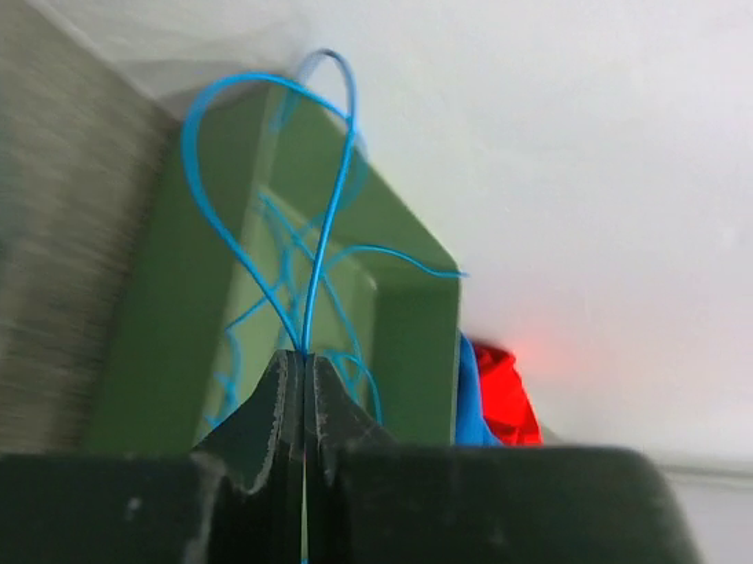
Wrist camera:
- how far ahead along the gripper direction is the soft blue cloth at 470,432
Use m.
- 0.058 m
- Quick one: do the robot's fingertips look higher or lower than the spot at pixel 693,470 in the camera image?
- higher
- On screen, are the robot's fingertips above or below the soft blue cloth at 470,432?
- above
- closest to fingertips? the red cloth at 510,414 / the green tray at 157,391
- the green tray
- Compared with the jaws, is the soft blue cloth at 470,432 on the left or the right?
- right
